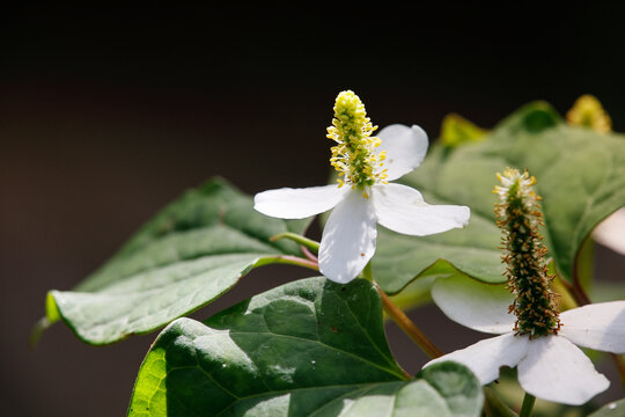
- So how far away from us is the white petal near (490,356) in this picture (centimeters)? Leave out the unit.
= 13.5
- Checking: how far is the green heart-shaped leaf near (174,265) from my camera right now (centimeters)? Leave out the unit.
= 18.0
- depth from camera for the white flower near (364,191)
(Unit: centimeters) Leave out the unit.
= 15.5
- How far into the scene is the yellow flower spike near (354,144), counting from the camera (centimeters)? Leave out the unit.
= 15.8
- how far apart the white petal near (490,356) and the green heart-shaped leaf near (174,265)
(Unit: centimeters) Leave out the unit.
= 6.7
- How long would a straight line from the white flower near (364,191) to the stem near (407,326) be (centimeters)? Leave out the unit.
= 2.1
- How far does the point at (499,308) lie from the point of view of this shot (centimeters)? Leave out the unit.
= 15.2
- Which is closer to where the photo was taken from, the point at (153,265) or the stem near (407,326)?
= stem near (407,326)
